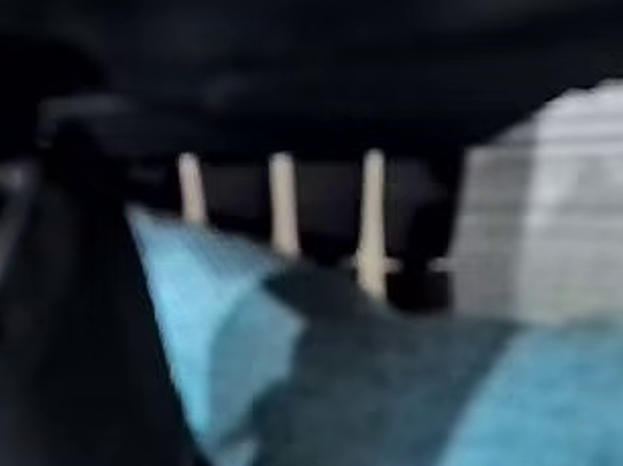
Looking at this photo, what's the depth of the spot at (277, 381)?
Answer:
Somewhere near 0.116m.
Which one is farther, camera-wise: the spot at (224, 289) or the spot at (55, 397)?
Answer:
Farther: the spot at (224, 289)
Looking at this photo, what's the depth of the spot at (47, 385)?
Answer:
That's 0.068m.
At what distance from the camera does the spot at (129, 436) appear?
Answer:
The spot at (129, 436) sits about 0.080m away.
